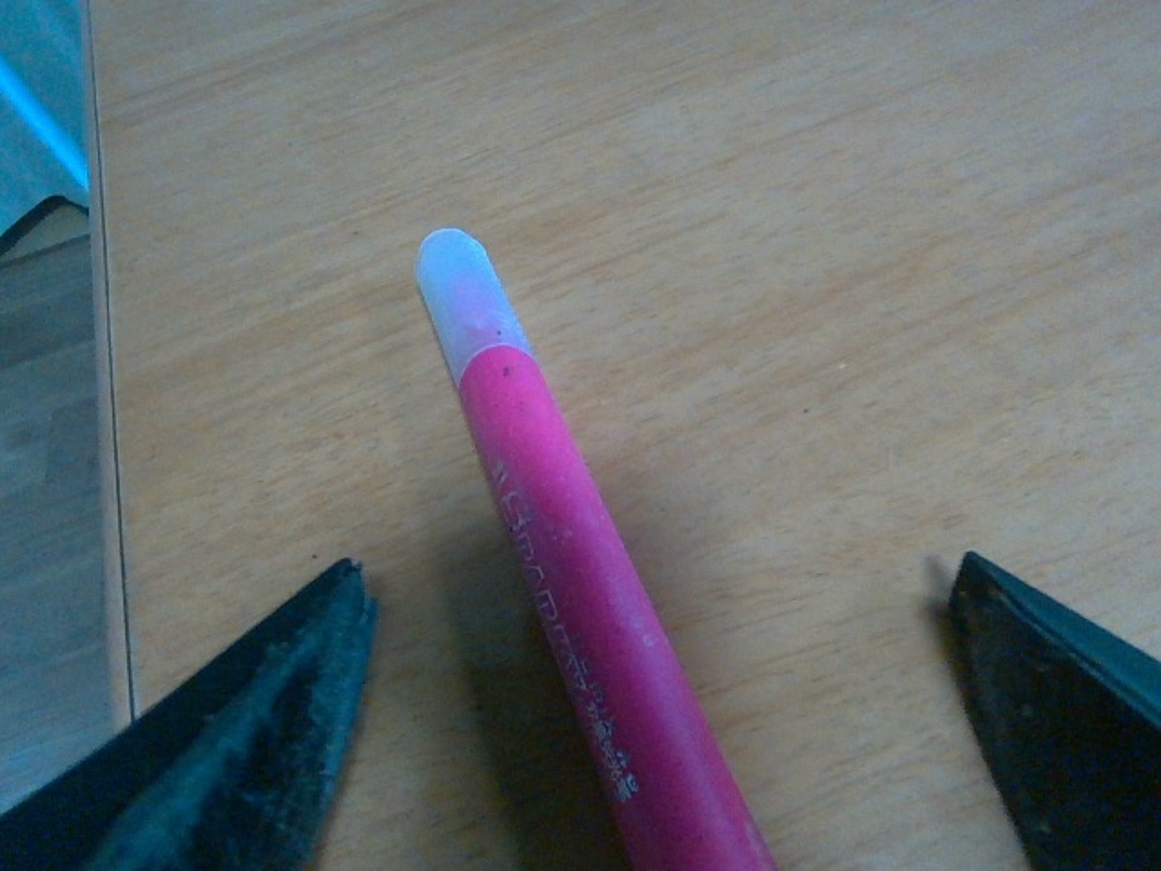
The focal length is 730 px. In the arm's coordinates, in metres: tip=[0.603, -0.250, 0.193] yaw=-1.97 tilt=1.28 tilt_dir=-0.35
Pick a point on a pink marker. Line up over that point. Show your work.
Pink marker: at (565, 565)
Where the gripper would land: (643, 598)
Offset right in the picture ≈ -0.010 m
Offset up in the picture ≈ 0.002 m
Picture right, in the arm's axes = (cos(yaw), sin(yaw)) = (cos(-1.97), sin(-1.97)) = (-0.389, -0.921)
Picture up, in the arm's axes = (-sin(yaw), cos(yaw)) = (0.921, -0.389)
Move = offset right × picture right + offset up × picture up = -0.010 × (-0.389, -0.921) + 0.002 × (0.921, -0.389) = (0.006, 0.008) m
Target = tip + move = (0.603, -0.250) + (0.006, 0.008) = (0.609, -0.242) m
Length of the move = √(0.006² + 0.008²) = 0.010 m
Already lined up (within 0.02 m)? 0.010 < 0.02, so yes
